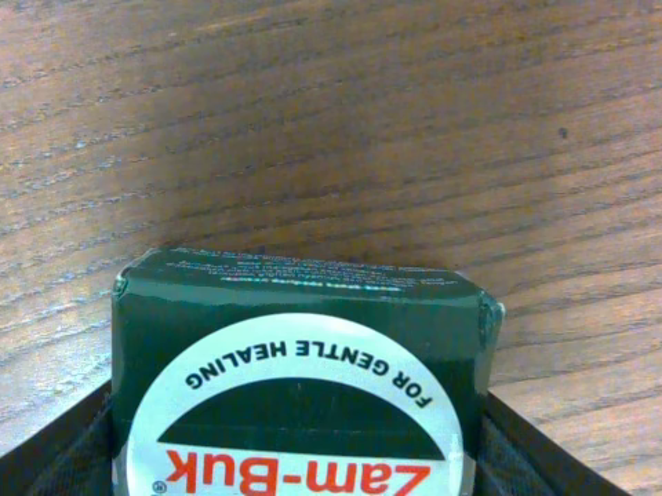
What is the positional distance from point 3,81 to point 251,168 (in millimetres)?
52

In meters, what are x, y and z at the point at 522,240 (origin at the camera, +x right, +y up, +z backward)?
(0.040, 0.002, -0.098)

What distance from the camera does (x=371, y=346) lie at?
0.069 m

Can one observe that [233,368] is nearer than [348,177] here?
Yes

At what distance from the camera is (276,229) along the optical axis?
0.304ft

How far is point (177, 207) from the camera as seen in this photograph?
9.0 centimetres

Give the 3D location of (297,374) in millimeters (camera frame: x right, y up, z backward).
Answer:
(-5, -19, -68)

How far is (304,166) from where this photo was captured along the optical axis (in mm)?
91

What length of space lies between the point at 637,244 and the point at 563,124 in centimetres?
3.1

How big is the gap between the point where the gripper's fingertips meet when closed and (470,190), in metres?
0.059

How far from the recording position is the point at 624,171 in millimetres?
98

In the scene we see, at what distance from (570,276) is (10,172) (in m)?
0.120

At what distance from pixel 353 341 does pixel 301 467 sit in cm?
2.3

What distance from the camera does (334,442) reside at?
7.1 centimetres

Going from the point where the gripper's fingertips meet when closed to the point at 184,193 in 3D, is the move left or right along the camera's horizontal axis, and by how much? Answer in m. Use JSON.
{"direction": "left", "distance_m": 0.022}

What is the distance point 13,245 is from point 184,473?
59 millimetres

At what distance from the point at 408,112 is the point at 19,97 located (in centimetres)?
7.7

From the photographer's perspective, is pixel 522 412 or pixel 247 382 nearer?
pixel 247 382

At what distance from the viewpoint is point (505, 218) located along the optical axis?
9.7cm

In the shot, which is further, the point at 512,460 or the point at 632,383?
the point at 632,383

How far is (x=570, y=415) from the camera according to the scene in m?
0.107

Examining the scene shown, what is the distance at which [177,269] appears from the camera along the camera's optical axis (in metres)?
0.074

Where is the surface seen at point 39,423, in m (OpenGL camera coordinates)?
(-0.065, -0.039, -0.094)

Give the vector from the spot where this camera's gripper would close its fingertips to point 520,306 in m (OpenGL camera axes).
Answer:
(0.049, 0.022, -0.007)
